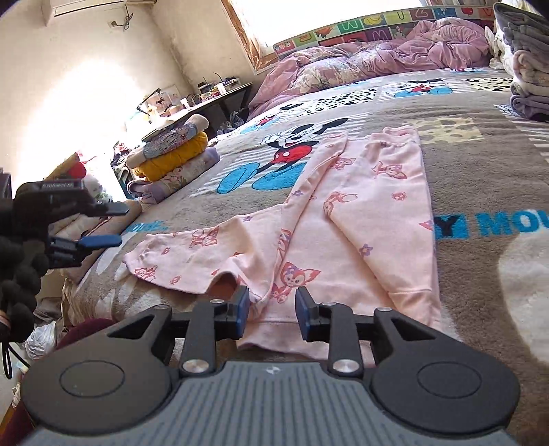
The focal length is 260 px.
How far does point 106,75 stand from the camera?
4.737 feet

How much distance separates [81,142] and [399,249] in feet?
6.443

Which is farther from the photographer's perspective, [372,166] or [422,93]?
[422,93]

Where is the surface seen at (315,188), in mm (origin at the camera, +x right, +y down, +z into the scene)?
(55, -54, 313)

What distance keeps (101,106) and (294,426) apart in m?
2.157

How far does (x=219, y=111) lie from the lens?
2152 mm

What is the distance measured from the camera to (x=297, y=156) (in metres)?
0.443

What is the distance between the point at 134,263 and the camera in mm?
350

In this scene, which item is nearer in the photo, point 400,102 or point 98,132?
point 400,102

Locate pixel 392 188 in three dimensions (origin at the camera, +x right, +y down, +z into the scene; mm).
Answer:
(126, -45, 243)

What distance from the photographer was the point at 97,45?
130.9 cm

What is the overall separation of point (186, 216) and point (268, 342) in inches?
11.96

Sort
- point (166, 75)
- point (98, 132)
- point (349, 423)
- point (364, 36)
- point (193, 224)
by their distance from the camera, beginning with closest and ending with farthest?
point (349, 423), point (193, 224), point (364, 36), point (98, 132), point (166, 75)

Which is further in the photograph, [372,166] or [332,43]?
[332,43]

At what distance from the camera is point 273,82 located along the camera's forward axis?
5.084ft

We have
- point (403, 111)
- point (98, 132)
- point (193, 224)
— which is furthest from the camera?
point (98, 132)

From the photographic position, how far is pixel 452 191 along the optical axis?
21.1cm

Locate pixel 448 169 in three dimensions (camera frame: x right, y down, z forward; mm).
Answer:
(209, -72, 242)

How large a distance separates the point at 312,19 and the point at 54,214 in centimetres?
202.2

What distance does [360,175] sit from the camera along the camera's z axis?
29.1 cm

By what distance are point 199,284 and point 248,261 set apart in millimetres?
56

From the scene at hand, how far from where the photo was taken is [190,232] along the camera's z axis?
1.162 ft

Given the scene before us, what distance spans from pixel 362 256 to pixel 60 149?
1.922m
